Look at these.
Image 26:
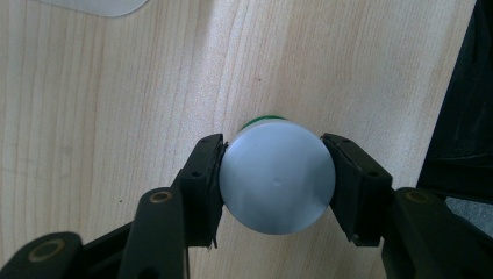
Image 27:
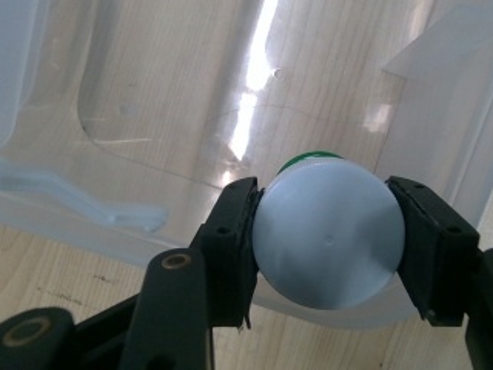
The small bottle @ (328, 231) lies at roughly 80 millimeters from the camera.
